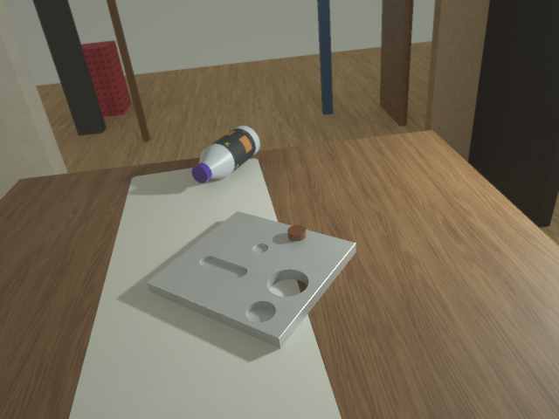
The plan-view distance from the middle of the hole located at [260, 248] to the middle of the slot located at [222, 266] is 53 mm.
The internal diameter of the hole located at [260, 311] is 31 mm.
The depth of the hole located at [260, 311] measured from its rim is 8 mm.
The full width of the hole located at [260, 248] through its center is 19 mm.
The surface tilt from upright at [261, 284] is 90 degrees.
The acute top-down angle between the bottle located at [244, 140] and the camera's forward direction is 30 degrees.
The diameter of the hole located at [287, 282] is 45 mm.
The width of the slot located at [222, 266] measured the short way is 20 mm.
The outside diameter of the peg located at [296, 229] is 23 mm.
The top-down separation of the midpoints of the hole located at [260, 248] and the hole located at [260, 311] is 110 mm.
